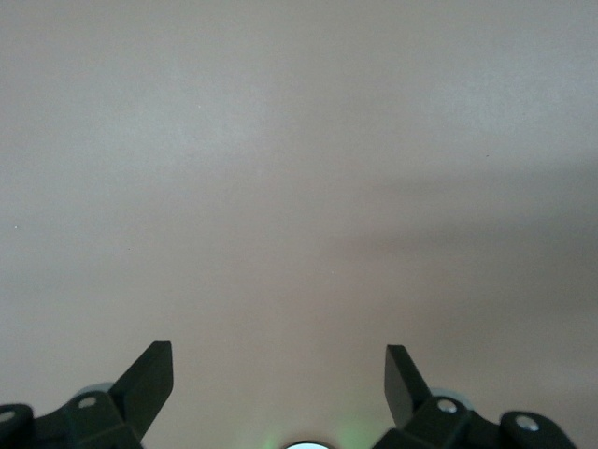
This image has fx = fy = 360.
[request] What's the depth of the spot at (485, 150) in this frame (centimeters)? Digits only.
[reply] 58
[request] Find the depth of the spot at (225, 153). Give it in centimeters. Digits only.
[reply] 59
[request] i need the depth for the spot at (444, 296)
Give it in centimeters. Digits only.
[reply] 62
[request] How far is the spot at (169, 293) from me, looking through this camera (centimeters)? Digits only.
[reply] 63
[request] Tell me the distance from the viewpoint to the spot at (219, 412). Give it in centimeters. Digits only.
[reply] 68
